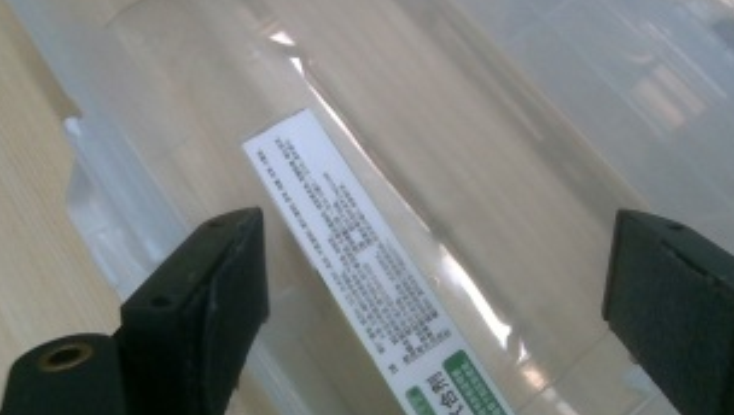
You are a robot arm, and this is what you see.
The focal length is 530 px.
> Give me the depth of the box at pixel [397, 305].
6.4in
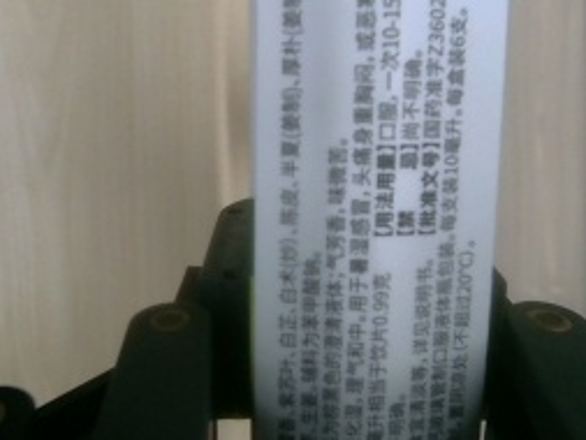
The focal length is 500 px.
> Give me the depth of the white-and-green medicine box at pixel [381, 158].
2.4in
